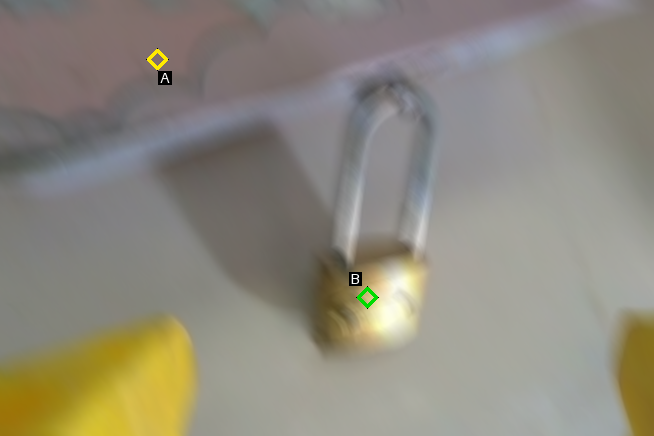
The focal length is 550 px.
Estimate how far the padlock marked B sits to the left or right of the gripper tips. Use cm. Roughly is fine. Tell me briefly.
Best guess: 1 cm to the left.
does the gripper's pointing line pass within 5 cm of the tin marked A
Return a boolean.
false
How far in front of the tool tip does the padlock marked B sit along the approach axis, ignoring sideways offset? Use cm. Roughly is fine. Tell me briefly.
Close to 4 cm.
